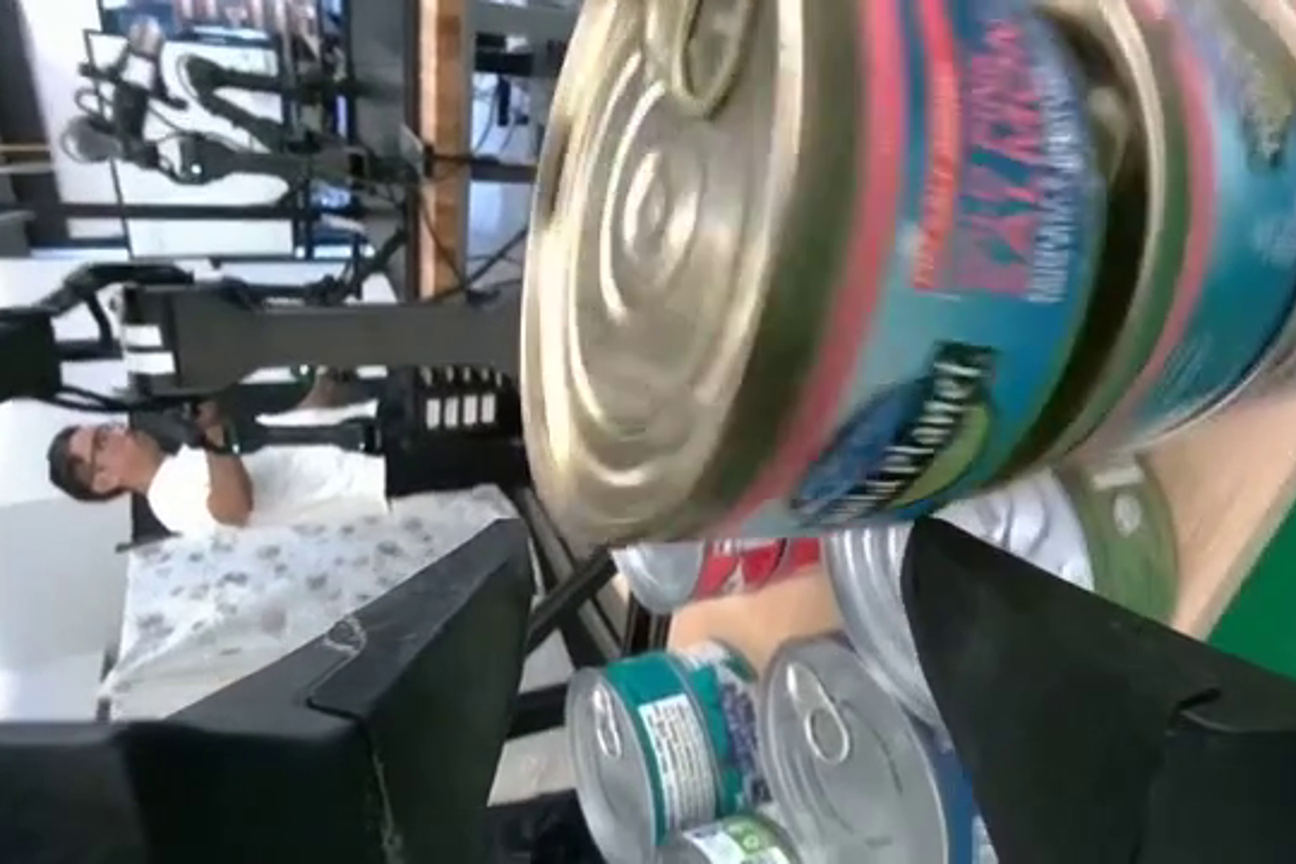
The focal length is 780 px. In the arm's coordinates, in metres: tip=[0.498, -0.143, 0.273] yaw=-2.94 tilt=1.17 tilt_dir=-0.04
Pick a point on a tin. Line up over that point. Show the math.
Tin: at (661, 709)
Going straight down, the gripper lands at: (1256, 488)
Gap right in the picture ≈ -0.174 m
Gap up in the picture ≈ -0.119 m
Picture right, in the arm's axes = (cos(yaw), sin(yaw)) = (cos(-2.94), sin(-2.94)) = (-0.980, -0.200)
Picture up, in the arm's axes = (-sin(yaw), cos(yaw)) = (0.200, -0.980)
Move = gap right × picture right + gap up × picture up = -0.174 × (-0.980, -0.200) + (-0.119) × (0.200, -0.980) = (0.147, 0.151) m
Target = tip + move = (0.498, -0.143) + (0.147, 0.151) = (0.645, 0.008) m
Length of the move = √(0.147² + 0.151²) = 0.211 m
Lined up before the move (within 0.02 m)? 0.211 ≥ 0.02, so no
